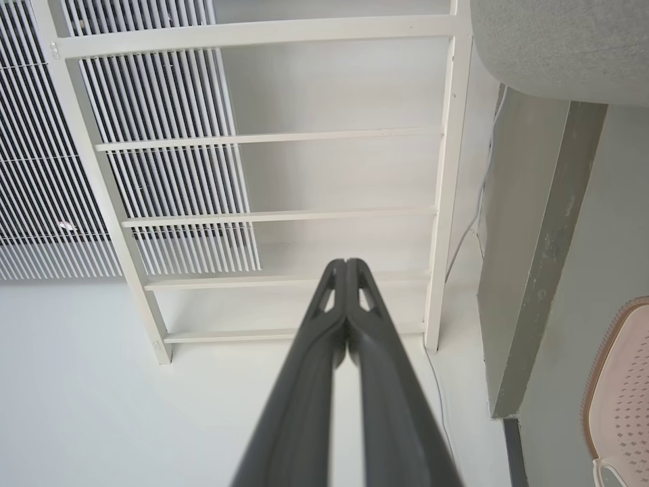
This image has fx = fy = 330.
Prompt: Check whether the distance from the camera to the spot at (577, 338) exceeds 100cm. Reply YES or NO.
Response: NO

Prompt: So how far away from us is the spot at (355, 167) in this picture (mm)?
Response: Maybe 1034mm.

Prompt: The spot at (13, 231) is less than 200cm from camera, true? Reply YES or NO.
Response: YES

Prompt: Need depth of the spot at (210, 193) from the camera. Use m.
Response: I'd say 0.874m.

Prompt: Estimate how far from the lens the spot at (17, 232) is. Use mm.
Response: Roughly 1089mm.

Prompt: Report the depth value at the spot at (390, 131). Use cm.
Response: I'd say 75.0cm.

